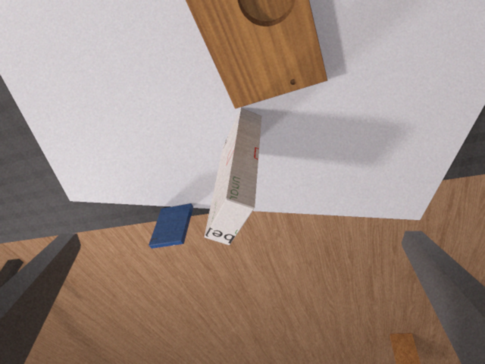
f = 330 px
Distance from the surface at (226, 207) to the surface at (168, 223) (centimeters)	18 cm
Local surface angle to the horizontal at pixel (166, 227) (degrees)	90°
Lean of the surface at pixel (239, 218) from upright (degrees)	90°
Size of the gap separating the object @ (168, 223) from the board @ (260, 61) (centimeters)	15 cm
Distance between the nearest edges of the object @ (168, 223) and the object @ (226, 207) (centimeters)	10 cm
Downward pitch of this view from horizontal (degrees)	46°
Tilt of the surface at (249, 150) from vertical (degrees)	0°
